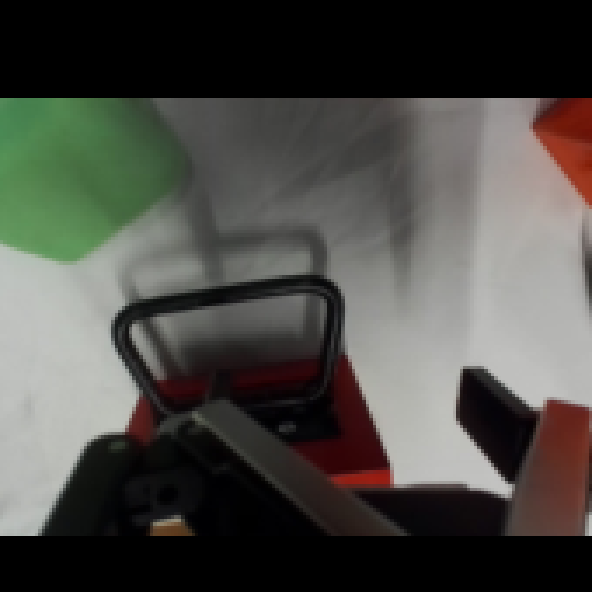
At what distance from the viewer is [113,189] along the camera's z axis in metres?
0.160

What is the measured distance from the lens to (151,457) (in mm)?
99

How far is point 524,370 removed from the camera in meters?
0.260

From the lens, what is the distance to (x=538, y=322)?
245 millimetres

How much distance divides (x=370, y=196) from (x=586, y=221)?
0.357 ft

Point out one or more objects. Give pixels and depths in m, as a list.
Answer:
- dark loop handle (231, 343): 0.230 m

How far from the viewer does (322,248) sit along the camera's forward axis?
212 mm

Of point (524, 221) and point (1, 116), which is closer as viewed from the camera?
point (1, 116)

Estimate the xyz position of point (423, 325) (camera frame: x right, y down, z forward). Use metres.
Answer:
(0.069, 0.017, 0.238)

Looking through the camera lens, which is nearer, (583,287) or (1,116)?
(1,116)

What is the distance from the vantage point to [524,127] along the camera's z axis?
197 millimetres

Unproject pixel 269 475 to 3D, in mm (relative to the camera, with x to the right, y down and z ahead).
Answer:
(-5, 36, 81)

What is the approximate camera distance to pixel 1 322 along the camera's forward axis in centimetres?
21.0

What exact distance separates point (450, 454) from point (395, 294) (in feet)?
0.441

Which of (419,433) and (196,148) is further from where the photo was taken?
(419,433)

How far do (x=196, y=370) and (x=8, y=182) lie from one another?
0.133m

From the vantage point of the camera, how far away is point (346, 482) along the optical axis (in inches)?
6.42

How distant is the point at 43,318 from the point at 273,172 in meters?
0.141
